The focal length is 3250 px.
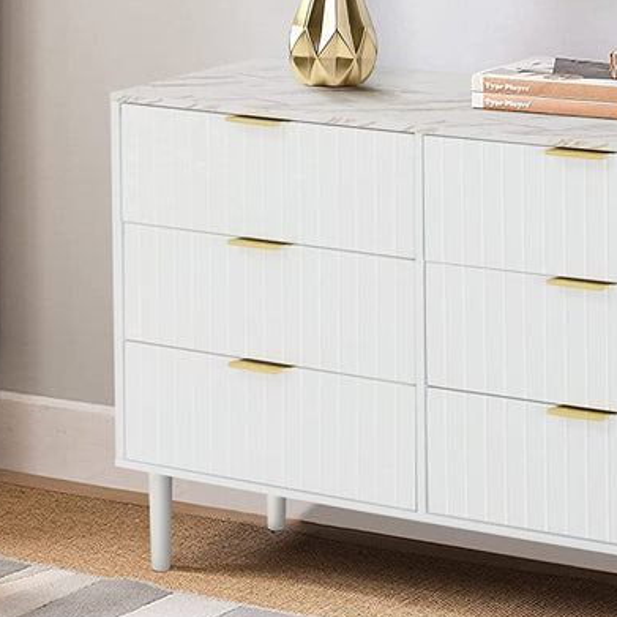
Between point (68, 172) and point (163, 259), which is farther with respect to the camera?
point (68, 172)

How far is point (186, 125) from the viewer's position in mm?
4842

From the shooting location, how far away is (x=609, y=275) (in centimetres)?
436

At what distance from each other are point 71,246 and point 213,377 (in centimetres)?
100

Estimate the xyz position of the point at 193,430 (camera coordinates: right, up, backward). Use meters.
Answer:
(-0.18, -0.19, -5.01)

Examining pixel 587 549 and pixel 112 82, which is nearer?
pixel 587 549

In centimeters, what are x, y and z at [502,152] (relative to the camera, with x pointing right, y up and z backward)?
(26, 21, -443)

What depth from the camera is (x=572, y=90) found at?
14.8 feet

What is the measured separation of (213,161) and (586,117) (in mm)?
613

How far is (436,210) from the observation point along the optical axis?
14.9 feet

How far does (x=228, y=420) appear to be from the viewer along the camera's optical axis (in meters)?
4.95

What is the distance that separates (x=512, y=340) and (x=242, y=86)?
0.73m

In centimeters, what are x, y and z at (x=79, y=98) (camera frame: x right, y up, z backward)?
(-41, 37, -579)

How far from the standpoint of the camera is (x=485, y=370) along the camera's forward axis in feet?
15.0

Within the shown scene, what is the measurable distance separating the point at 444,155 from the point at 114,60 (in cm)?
134

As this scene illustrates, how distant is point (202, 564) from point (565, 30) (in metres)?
1.05

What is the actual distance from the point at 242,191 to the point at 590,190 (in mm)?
658

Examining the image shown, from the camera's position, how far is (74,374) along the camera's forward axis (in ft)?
19.5

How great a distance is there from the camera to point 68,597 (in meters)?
4.99

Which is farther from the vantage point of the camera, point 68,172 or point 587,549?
point 68,172

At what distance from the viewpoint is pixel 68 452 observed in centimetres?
595
